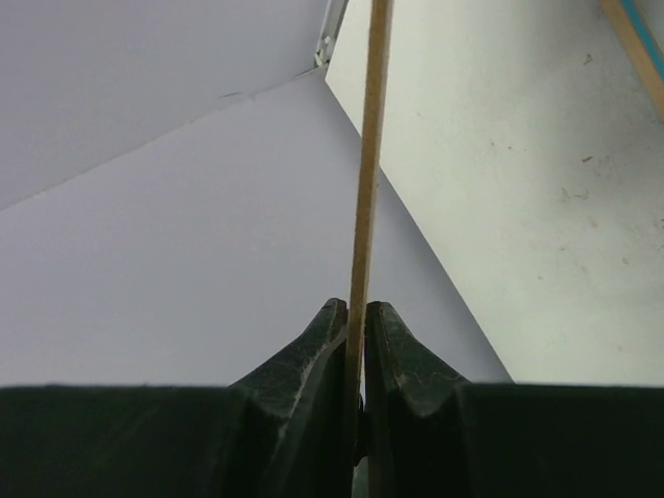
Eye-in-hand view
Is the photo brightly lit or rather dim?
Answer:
The photo is rather dim, with muted, greyish lighting.
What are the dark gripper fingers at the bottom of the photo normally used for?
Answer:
They are normally used for grasping and holding objects.
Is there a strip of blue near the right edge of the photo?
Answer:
Yes, a blue strip runs alongside a tan one in the upper right.
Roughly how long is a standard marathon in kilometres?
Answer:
A standard marathon is about 42 kilometres long.
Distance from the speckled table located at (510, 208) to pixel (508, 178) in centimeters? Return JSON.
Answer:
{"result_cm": 4.1}
